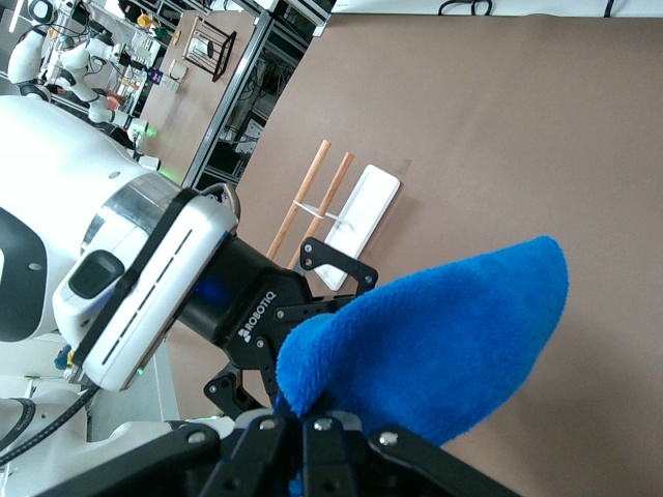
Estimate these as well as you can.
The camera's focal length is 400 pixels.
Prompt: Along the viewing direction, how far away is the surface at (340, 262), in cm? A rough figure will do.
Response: 32

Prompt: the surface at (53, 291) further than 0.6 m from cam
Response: No.

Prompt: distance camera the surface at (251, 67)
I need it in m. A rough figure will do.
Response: 1.89

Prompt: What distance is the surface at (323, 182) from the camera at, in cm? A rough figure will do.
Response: 92

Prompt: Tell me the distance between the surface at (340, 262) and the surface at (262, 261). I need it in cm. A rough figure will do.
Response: 7

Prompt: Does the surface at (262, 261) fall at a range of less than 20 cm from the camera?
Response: No.

